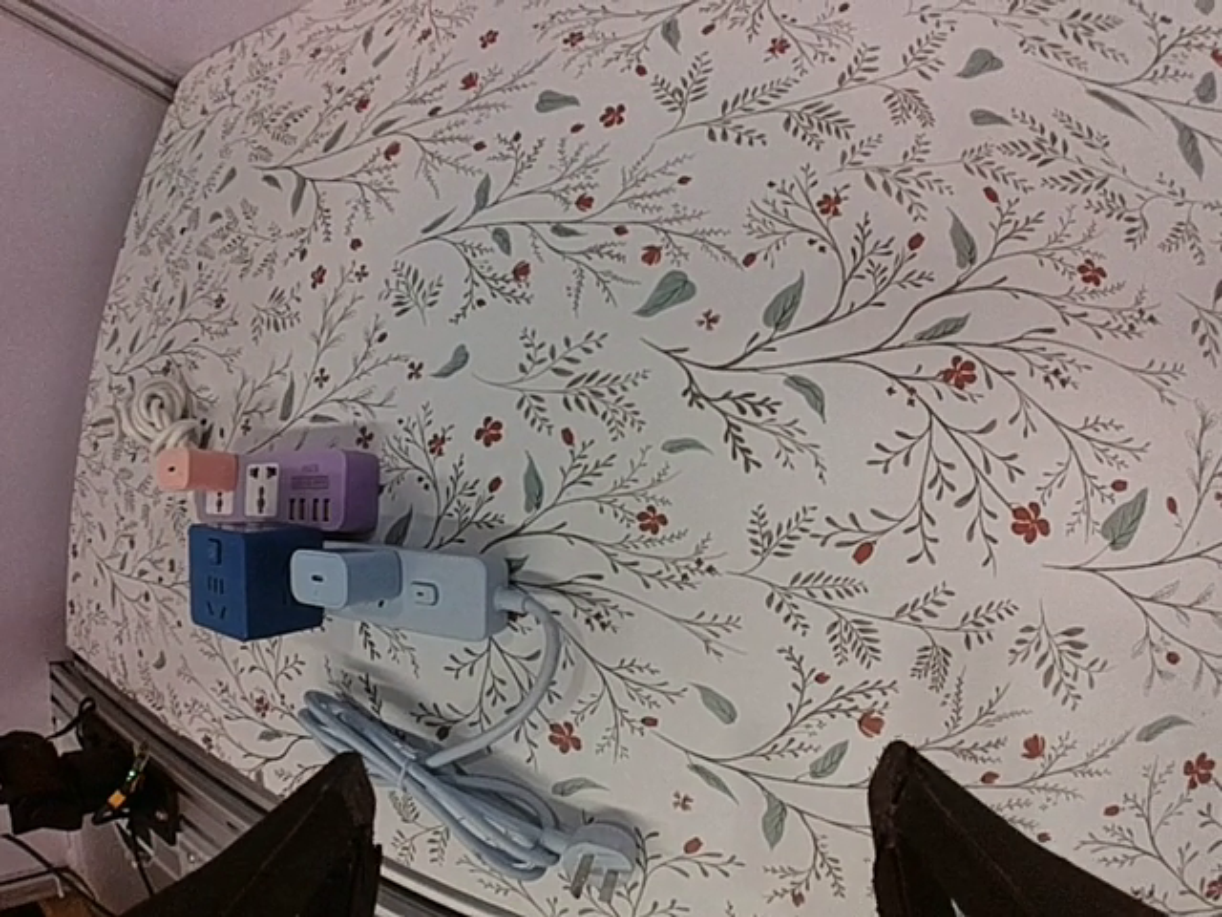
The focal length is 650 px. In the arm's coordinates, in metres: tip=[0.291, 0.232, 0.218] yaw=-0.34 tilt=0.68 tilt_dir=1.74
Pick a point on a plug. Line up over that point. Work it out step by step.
Plug: at (600, 854)
Going straight down, the gripper lands at: (783, 629)
Offset right in the image: about -0.085 m
Offset up in the image: about -0.115 m
Image right, in the arm's axes = (cos(yaw), sin(yaw)) = (cos(-0.34), sin(-0.34)) = (0.943, -0.333)
Image up, in the arm's axes = (-sin(yaw), cos(yaw)) = (0.333, 0.943)
Move = offset right * image right + offset up * image up = -0.085 * (0.943, -0.333) + (-0.115) * (0.333, 0.943) = (-0.118, -0.080) m
Goal = tip + move = (0.291, 0.232) + (-0.118, -0.080) = (0.173, 0.152) m
Distance to move = sqrt((-0.118)^2 + (-0.080)^2) = 0.143 m
Lined up before moving (within 0.02 m)? 0.143 >= 0.02, so no
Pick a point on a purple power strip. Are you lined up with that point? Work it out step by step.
Purple power strip: at (325, 488)
Going straight down, the gripper lands at: (783, 629)
Offset right in the image: about -0.250 m
Offset up in the image: about 0.075 m
Image right, in the arm's axes = (cos(yaw), sin(yaw)) = (cos(-0.34), sin(-0.34)) = (0.943, -0.333)
Image up, in the arm's axes = (-sin(yaw), cos(yaw)) = (0.333, 0.943)
Move = offset right * image right + offset up * image up = -0.250 * (0.943, -0.333) + 0.075 * (0.333, 0.943) = (-0.211, 0.154) m
Goal = tip + move = (0.291, 0.232) + (-0.211, 0.154) = (0.080, 0.386) m
Distance to move = sqrt((-0.211)^2 + 0.154^2) = 0.261 m
Lined up (within 0.02 m)? 0.261 >= 0.02, so no
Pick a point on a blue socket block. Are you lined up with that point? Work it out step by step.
Blue socket block: at (243, 600)
Going straight down, the gripper lands at: (783, 629)
Offset right in the image: about -0.256 m
Offset up in the image: about 0.010 m
Image right, in the arm's axes = (cos(yaw), sin(yaw)) = (cos(-0.34), sin(-0.34)) = (0.943, -0.333)
Image up, in the arm's axes = (-sin(yaw), cos(yaw)) = (0.333, 0.943)
Move = offset right * image right + offset up * image up = -0.256 * (0.943, -0.333) + 0.010 * (0.333, 0.943) = (-0.238, 0.095) m
Goal = tip + move = (0.291, 0.232) + (-0.238, 0.095) = (0.053, 0.327) m
Distance to move = sqrt((-0.238)^2 + 0.095^2) = 0.256 m
Lined up (within 0.02 m)? 0.256 >= 0.02, so no
